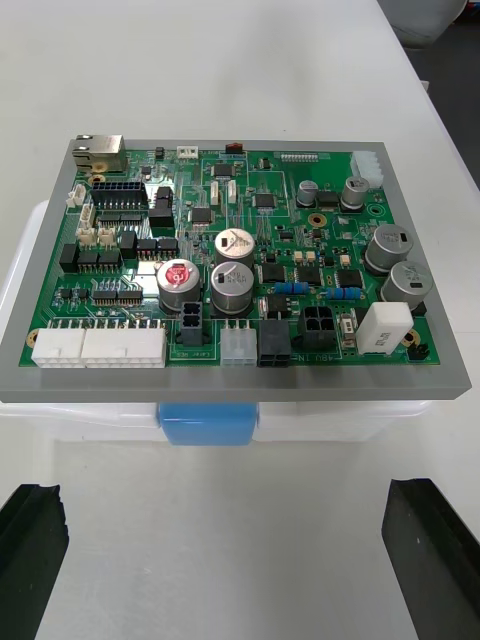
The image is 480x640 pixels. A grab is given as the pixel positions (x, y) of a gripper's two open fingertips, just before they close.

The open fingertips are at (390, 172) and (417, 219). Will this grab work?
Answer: No

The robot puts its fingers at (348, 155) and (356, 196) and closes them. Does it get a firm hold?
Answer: No

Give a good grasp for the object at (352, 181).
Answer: [[335, 176], [342, 225]]

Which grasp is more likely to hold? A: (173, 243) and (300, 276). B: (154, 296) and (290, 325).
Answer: A

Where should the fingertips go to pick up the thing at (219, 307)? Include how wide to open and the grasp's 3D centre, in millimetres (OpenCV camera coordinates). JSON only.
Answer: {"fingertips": [[172, 249], [298, 271]], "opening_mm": 60, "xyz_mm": [-1, -27, 182]}

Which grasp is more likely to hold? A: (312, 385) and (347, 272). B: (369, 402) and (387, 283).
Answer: B

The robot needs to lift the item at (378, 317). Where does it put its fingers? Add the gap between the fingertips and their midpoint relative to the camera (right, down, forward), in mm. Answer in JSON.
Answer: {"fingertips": [[326, 316], [428, 357]], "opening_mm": 43, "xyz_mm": [57, 7, 160]}

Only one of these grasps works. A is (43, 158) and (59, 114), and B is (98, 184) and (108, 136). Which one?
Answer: B

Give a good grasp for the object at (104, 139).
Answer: [[38, 159], [165, 158]]

